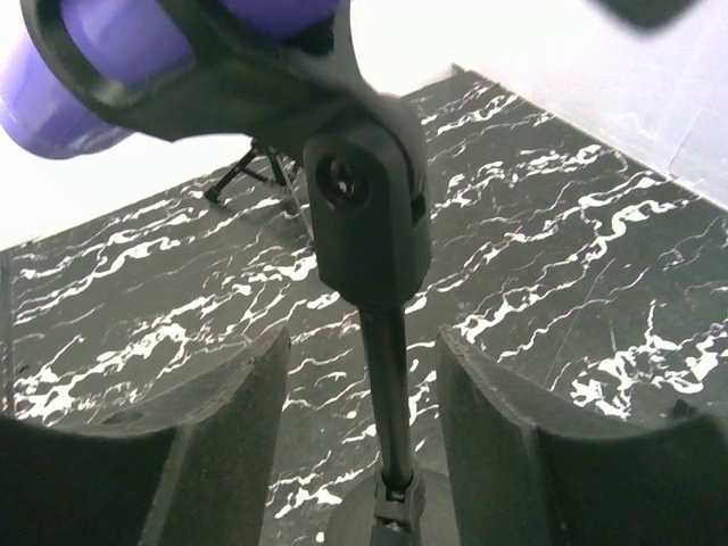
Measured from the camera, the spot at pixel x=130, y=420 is 2.8 inches away.
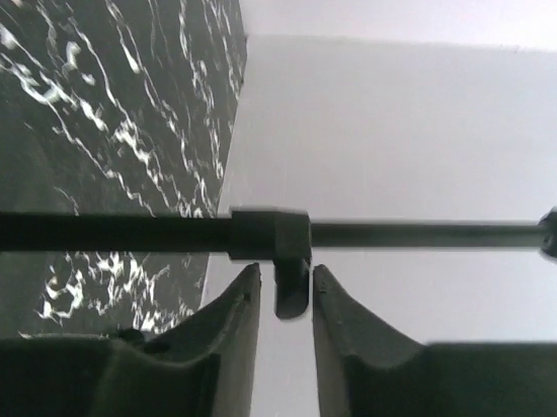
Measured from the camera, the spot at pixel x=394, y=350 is 2.8 inches away.
